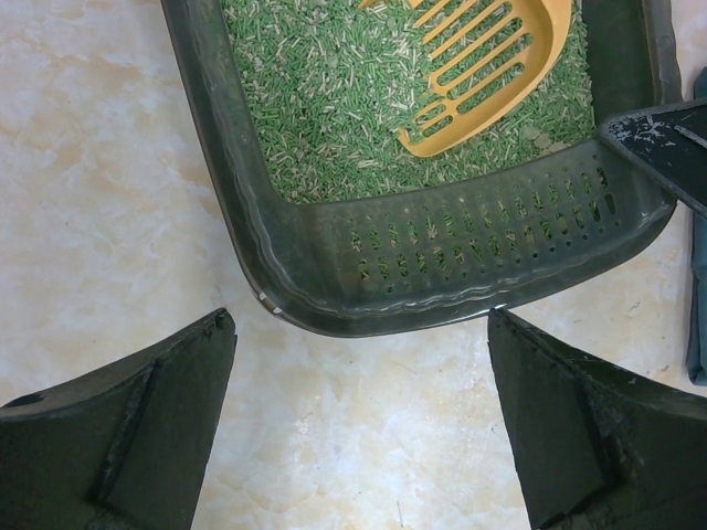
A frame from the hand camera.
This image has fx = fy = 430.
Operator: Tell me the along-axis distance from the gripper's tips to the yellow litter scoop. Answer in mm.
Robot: 178mm forward.
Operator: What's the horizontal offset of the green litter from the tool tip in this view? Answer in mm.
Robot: About 18mm left, I think.
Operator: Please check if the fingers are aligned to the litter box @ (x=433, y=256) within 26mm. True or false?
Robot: false
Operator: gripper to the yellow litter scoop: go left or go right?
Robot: Right, I think.
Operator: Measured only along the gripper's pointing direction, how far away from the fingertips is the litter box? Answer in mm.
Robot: 66mm along the approach axis.
